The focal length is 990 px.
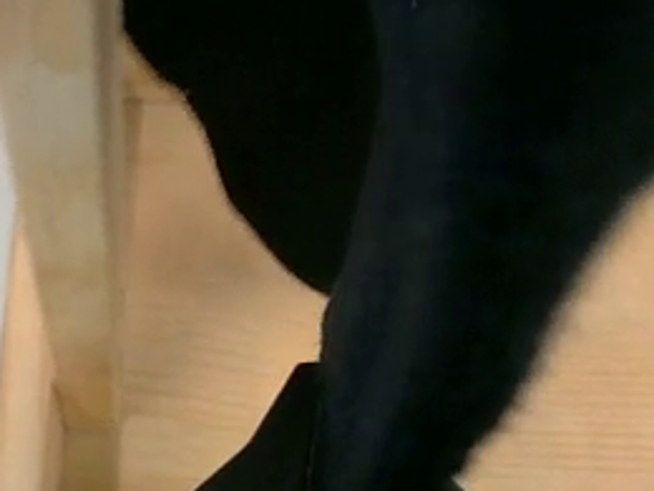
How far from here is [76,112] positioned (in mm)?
156

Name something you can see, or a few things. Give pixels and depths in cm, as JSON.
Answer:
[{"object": "wooden rack", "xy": [28, 36], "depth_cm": 13.9}]

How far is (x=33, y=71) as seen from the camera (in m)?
0.146

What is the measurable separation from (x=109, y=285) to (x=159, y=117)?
16.1 centimetres

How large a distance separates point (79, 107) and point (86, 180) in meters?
0.022

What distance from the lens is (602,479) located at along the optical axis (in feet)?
1.100

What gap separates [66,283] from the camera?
0.701 ft

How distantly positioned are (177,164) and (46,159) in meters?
0.194

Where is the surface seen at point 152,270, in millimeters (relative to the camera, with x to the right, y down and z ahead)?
(-61, 9, 341)

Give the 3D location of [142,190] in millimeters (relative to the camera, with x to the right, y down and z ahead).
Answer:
(-66, -20, 354)

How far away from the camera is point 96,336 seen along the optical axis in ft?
0.798

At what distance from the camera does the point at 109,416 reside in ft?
0.984

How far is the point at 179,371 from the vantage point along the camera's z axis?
0.327 m

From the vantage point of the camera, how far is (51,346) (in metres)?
0.248
